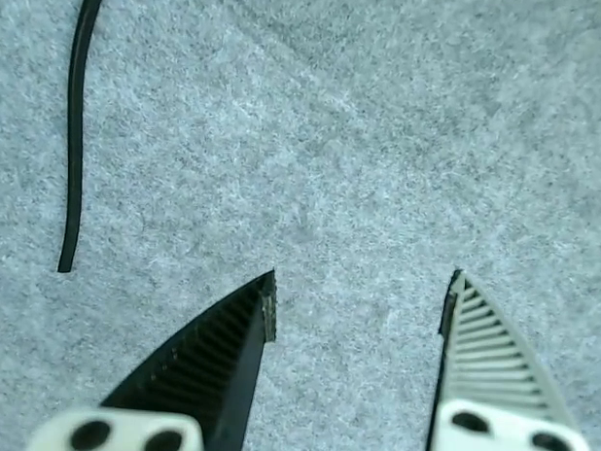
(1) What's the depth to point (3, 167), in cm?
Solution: 17.6 cm.
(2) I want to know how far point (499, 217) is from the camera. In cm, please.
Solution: 18.3 cm.
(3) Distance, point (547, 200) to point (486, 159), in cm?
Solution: 3.3 cm.
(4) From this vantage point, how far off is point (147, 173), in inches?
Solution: 6.9 in.
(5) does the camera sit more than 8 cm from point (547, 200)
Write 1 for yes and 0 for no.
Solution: 1
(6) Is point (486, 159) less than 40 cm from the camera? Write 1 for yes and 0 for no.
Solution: 1
